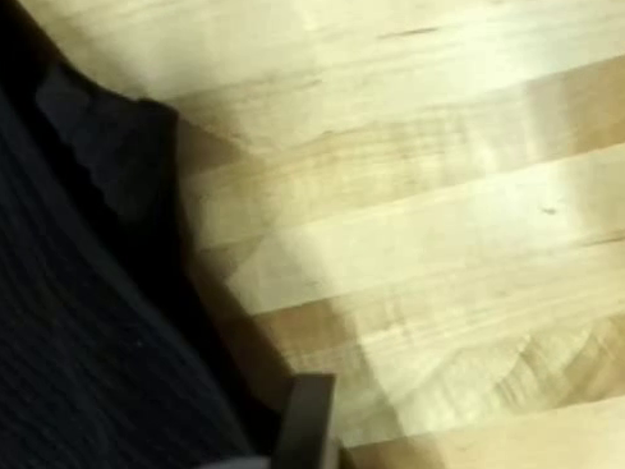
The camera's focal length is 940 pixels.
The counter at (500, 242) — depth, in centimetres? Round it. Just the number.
30
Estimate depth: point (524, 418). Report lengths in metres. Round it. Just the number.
0.30
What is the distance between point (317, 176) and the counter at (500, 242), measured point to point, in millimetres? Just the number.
66
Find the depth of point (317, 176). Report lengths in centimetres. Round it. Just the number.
32
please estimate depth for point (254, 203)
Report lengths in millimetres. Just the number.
328
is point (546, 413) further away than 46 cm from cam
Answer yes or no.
no
